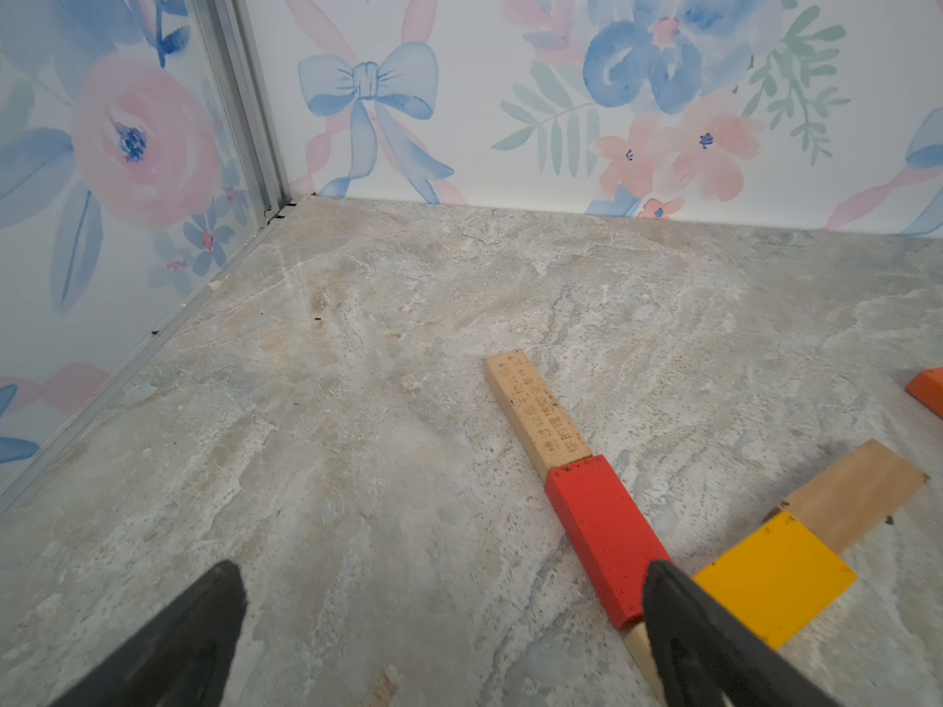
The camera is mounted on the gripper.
If you compare the natural wood bar at 535,413 and the red block at 600,529, the one nearest the gripper jaws is the red block.
For alignment with the yellow block at 775,574, the direction of travel is right.
The gripper's remaining advance to be level with the yellow block at 775,574 is 42 mm.
